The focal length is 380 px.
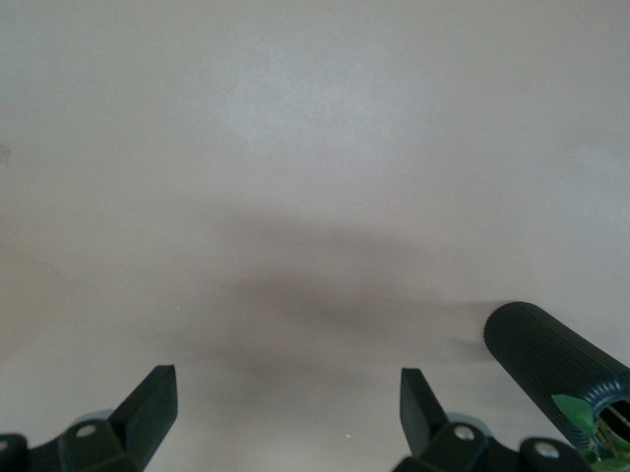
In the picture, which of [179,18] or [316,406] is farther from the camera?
[316,406]

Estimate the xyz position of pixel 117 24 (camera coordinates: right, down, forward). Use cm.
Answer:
(-24.1, -25.8, 45.5)

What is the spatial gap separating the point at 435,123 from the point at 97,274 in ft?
1.621

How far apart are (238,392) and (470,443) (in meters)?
0.515

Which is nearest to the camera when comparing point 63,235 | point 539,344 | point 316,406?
point 539,344

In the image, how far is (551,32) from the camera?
465 millimetres

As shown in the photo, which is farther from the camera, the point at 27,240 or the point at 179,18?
the point at 27,240

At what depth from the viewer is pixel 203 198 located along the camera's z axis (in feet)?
1.638

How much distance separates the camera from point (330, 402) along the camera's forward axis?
564mm

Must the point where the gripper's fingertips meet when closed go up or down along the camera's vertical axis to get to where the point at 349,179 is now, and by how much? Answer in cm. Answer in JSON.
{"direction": "up", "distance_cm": 13.6}

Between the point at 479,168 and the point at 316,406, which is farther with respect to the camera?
the point at 316,406

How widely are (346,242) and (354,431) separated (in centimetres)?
29.4

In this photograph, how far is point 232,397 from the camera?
0.560 meters

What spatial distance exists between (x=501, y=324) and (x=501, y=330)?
0.036 ft

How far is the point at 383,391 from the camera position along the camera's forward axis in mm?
562

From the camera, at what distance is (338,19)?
0.458 meters

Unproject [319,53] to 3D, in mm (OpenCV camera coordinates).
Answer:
(2, -226, 465)

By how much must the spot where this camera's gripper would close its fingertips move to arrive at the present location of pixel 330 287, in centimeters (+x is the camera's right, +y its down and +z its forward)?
(2.8, 1.0, 36.4)

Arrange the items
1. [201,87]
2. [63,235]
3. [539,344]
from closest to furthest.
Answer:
1. [539,344]
2. [201,87]
3. [63,235]

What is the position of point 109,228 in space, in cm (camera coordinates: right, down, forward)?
(-27.8, -1.2, 50.6)

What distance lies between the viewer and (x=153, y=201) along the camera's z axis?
1.637ft

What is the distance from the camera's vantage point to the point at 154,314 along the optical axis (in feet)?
1.742

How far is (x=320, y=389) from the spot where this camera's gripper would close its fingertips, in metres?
0.429

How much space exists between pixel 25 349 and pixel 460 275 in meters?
0.626

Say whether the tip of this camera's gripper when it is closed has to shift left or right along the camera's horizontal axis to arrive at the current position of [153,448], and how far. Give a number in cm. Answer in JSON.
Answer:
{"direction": "left", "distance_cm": 4.6}

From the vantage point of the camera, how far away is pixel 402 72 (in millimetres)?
471

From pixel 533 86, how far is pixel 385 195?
0.230 m
